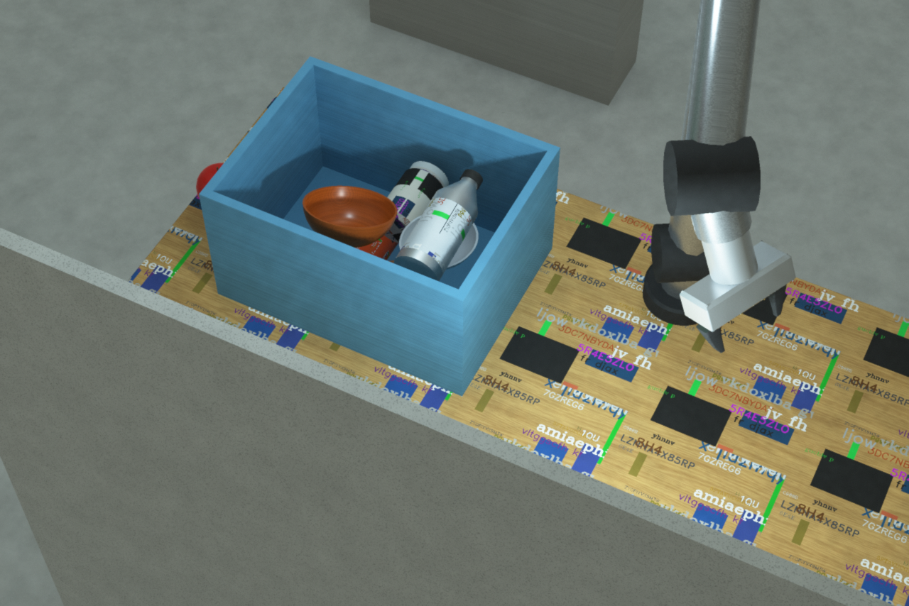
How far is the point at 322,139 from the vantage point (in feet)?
7.905

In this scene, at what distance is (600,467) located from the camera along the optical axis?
83.85 inches

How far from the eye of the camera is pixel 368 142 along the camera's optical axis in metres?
2.360

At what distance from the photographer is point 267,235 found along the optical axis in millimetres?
2130

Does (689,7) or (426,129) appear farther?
(689,7)

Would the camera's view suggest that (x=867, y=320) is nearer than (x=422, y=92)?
Yes

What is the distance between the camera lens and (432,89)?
371.8 centimetres

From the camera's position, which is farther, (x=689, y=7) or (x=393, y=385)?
(x=689, y=7)

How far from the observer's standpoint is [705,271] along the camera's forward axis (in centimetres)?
219.6

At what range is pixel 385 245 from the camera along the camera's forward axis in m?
2.294

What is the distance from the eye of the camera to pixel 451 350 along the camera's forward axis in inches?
83.73

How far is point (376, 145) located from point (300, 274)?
11.47 inches

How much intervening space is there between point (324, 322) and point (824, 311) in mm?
724

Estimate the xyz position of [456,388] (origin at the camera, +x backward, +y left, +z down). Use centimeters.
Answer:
(-219.1, -0.3, 11.9)

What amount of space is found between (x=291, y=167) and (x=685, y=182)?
2.632ft

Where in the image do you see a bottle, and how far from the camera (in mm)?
(442,228), 2134 mm

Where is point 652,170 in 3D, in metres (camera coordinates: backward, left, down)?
(-3.563, -0.448, -0.299)

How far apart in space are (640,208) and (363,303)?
146.8 cm
